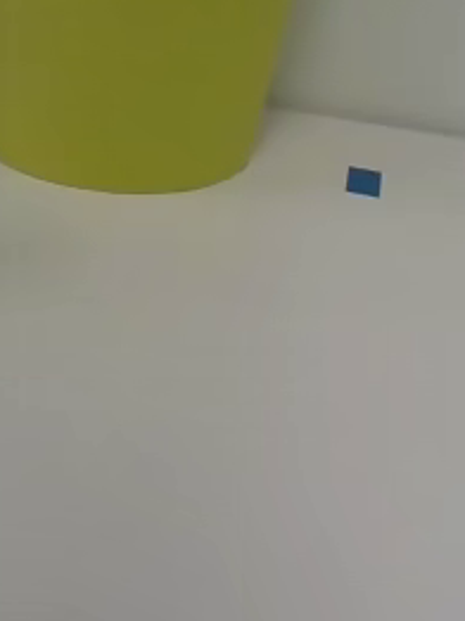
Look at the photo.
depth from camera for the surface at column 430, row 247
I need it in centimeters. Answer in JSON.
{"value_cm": 46.5}
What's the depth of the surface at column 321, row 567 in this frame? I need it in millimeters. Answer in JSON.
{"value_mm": 268}
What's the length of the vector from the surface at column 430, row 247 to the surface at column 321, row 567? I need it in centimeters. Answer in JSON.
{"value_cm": 23.4}
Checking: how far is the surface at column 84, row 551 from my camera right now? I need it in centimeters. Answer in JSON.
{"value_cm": 25.9}
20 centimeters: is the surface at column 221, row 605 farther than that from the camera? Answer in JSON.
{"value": true}
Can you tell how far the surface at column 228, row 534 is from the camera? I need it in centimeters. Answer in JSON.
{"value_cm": 27.4}
